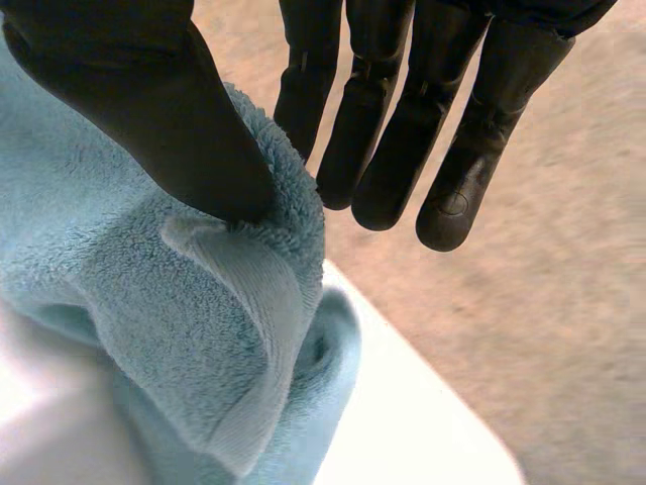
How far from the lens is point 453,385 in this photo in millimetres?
678

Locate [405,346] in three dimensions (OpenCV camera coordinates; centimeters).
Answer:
(14.6, 18.1, 67.6)

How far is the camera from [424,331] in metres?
0.689

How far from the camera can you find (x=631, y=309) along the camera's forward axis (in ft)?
1.940

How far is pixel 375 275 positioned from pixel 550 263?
0.279 meters

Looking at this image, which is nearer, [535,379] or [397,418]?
[397,418]

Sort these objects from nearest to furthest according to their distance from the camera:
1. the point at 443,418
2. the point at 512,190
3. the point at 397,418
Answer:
the point at 397,418, the point at 443,418, the point at 512,190

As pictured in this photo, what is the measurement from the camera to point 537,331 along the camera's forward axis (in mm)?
633

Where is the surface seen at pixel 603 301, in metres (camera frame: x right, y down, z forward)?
(0.433, 0.095, 0.602)

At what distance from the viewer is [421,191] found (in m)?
0.673

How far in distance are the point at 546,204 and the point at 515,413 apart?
0.345 meters

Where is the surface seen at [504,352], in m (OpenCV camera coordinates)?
(0.304, 0.186, 0.651)

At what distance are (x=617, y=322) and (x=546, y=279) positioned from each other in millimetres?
116

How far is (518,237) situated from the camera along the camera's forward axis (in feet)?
2.078

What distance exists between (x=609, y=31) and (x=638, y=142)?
169 millimetres

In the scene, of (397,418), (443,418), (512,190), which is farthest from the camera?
(512,190)

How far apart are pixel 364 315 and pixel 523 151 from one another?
1.189 ft

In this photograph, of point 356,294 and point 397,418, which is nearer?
point 397,418

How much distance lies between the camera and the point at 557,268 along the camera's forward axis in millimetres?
619

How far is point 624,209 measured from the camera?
1.924ft

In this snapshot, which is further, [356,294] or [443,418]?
[356,294]

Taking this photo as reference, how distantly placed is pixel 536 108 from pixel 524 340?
1.204ft

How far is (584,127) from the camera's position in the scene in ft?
1.954
